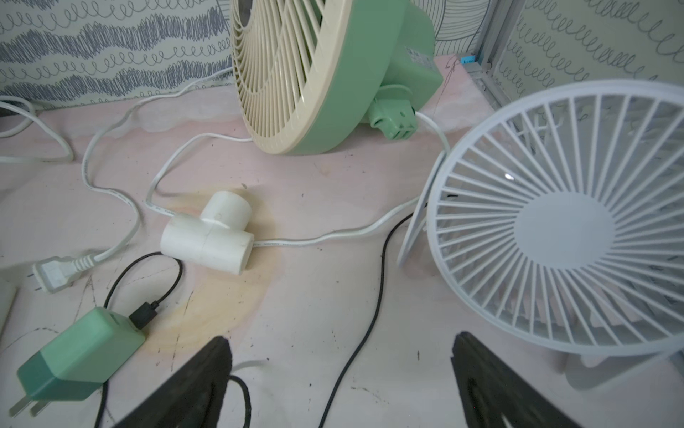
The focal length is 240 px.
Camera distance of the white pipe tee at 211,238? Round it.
approximately 19 centimeters
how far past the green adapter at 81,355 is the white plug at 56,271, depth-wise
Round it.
approximately 6 centimeters
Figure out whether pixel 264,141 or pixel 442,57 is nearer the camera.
pixel 264,141
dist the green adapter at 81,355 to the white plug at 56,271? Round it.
approximately 12 centimeters
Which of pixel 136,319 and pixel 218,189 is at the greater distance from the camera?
pixel 218,189
